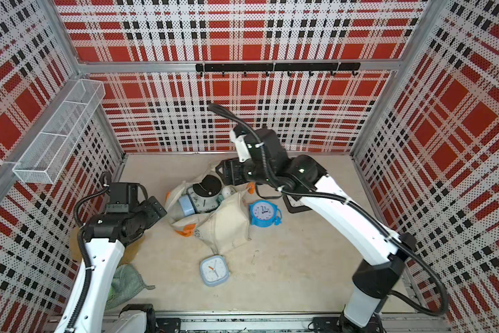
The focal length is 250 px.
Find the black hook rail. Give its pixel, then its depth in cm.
(288, 67), 88.6 cm
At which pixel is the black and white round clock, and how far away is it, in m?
(208, 188), 0.923 m
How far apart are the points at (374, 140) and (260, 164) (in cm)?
86.3
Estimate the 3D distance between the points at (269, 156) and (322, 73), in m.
0.645
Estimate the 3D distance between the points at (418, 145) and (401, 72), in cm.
27.8
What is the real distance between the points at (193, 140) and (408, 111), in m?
0.899
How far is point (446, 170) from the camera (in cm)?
75.4
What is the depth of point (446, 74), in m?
0.753
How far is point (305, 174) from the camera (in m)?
0.467
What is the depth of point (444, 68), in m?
0.762
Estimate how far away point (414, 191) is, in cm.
88.6
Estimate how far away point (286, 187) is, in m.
0.472
